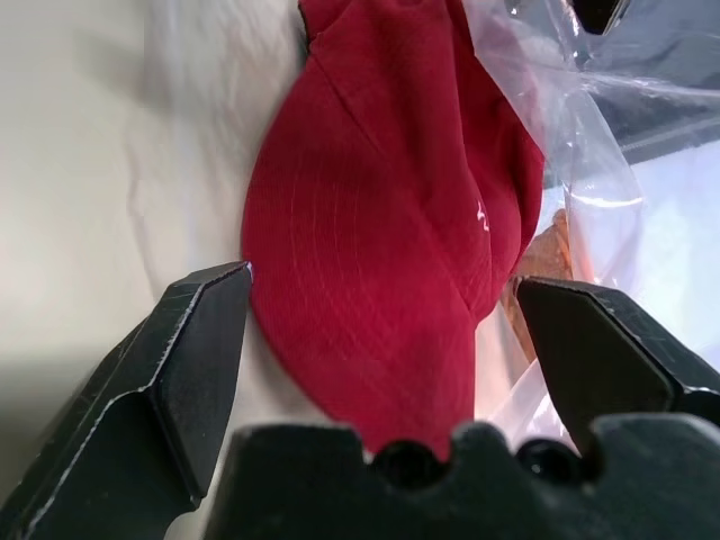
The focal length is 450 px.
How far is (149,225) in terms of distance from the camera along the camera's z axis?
0.107 metres

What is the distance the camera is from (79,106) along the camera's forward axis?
9.8 centimetres

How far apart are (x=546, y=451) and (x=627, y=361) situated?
0.89 inches

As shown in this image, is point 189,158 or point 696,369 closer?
point 696,369

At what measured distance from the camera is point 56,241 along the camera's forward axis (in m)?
0.087

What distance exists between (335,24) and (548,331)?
0.496 feet

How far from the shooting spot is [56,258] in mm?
87

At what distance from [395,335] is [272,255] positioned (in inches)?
2.06

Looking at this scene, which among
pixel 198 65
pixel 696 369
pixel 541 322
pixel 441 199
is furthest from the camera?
pixel 441 199

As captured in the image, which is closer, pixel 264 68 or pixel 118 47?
pixel 118 47

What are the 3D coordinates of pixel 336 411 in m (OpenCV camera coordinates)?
(-0.005, 0.041, 0.128)

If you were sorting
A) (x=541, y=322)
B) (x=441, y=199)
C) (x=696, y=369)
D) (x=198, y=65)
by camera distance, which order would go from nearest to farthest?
(x=696, y=369) → (x=541, y=322) → (x=198, y=65) → (x=441, y=199)

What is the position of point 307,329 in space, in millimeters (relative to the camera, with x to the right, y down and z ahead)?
(-13, 17, 129)

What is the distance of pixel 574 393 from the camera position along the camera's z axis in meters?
0.080

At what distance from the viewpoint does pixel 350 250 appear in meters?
0.149

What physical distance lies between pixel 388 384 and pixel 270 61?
12.1 centimetres

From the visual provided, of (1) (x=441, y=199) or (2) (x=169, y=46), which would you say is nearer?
(2) (x=169, y=46)

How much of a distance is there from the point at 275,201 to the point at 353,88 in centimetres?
5.8

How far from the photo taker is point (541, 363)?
95 mm

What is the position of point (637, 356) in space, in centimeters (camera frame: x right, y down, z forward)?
(4.1, 1.3, 6.4)

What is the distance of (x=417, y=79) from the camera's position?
186 mm

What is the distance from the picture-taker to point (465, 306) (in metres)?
0.172

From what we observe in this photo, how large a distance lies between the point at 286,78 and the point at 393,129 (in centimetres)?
4.4
